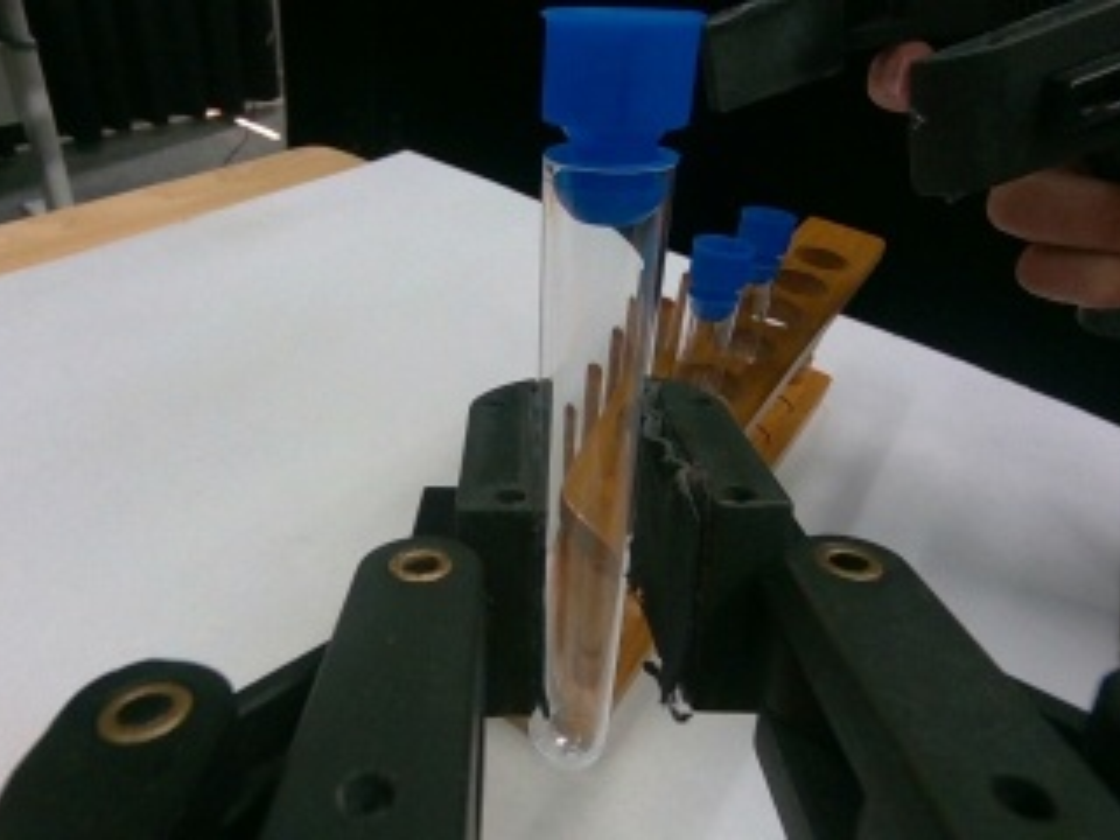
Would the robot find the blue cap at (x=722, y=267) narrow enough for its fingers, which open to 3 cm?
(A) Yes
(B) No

(A) Yes

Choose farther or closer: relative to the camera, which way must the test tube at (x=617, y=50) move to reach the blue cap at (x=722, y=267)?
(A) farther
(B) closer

(A) farther

